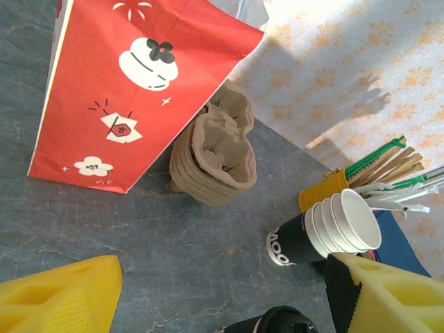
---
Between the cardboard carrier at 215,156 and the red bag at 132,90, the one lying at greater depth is the cardboard carrier.
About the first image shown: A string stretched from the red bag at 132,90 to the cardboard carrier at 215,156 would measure 22cm.
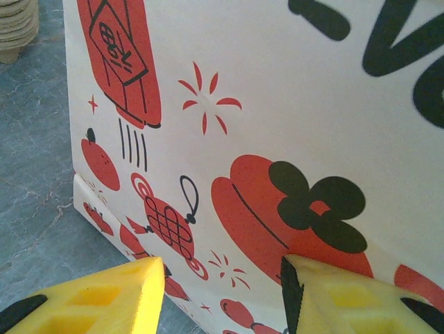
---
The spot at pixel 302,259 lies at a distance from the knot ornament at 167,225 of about 8cm.
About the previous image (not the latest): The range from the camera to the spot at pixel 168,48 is 18cm.
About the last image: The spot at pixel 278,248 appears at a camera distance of 10cm.
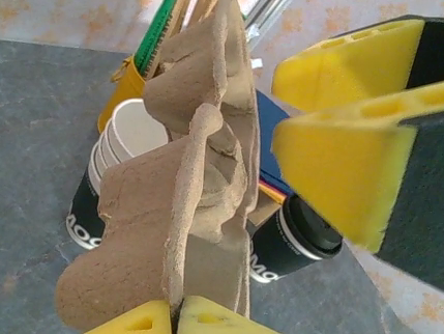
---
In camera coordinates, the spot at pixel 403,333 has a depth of 68cm.
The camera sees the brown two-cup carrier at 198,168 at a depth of 12cm.
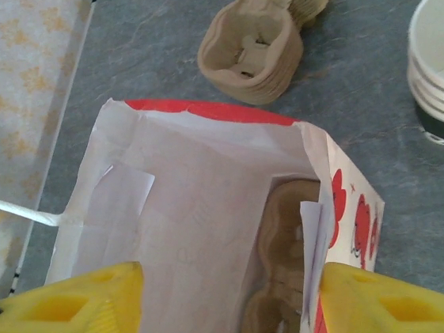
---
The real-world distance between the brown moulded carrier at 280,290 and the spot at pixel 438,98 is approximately 23cm.
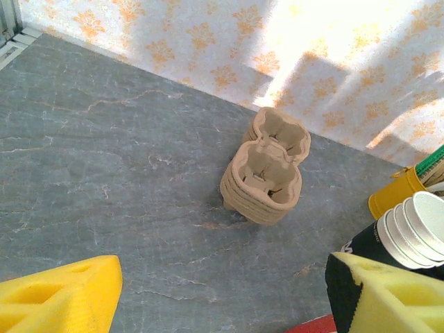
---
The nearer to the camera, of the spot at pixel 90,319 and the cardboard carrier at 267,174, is the spot at pixel 90,319.
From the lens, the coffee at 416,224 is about 34cm away.
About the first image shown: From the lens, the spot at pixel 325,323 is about 47cm away.
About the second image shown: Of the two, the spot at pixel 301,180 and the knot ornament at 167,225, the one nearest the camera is the spot at pixel 301,180.
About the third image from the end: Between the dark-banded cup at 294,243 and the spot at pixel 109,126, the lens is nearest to the spot at pixel 109,126.
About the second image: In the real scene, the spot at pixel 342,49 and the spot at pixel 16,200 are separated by 28cm, point to point.
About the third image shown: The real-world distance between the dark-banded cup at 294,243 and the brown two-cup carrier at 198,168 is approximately 39cm.
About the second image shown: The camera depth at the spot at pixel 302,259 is 8cm.
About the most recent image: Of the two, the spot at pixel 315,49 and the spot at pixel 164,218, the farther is the spot at pixel 315,49.
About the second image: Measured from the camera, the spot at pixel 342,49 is 6cm away.
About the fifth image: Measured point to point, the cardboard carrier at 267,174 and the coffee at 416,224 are 20cm apart.
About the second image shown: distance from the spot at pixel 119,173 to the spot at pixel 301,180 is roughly 11cm
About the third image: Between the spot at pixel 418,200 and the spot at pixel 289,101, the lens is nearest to the spot at pixel 418,200.
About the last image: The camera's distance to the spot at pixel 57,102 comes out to 44cm.
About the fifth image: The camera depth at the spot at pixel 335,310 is 9cm.
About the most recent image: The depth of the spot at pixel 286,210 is 37cm.
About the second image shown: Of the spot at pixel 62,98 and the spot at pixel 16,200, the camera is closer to the spot at pixel 16,200.
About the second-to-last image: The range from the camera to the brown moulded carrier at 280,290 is 32cm.
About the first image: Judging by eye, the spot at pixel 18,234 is 27cm from the camera.
